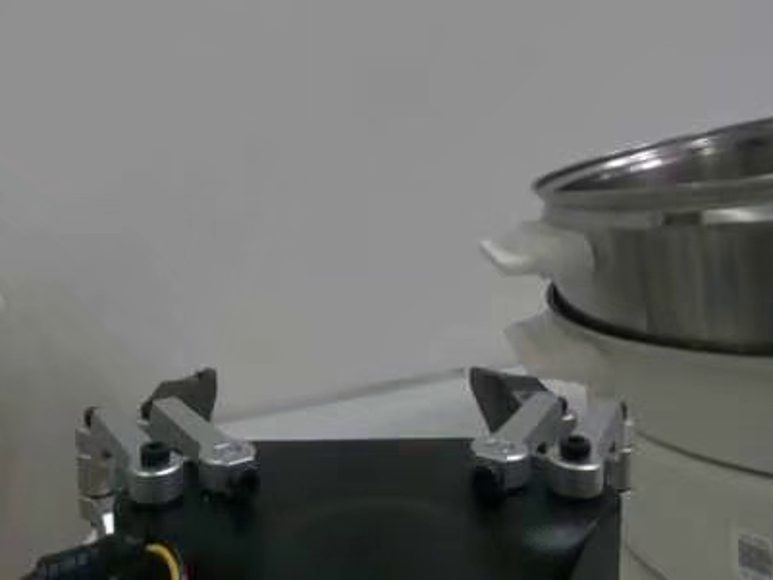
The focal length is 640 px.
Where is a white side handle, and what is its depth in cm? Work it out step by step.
Location: (540, 249)
Endpoints: (482, 250), (590, 250)
Apparent span = 590 − 482 = 108 px
Real span ≈ 6.1 cm
Depth = focal length × real span ÷ apparent span = 640 × 6.1 ÷ 108 = 36.1 cm
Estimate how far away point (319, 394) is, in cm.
72.1
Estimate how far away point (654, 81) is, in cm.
64.9
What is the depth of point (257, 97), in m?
0.690
